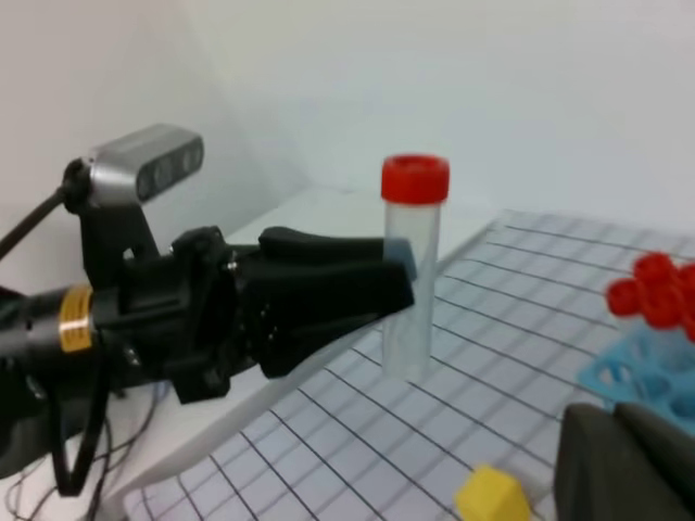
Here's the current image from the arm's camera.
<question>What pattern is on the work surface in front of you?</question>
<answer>It has a grid of dark lines on a white background.</answer>
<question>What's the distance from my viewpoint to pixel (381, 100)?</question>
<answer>108.7 centimetres.</answer>
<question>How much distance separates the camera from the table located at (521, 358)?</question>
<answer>66.6 centimetres.</answer>
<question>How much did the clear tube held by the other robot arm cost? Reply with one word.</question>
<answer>Unknown</answer>
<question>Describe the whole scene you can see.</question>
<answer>A black robotic gripper with a camera mounted on it reaches in from the left, holding a clear tube with a red cap upright above a white surface marked with lines. On the right are a light blue rack and several red-capped items, with a yellow object near the bottom. The wall behind is plain and pale, and some cables hang at the lower left.</answer>
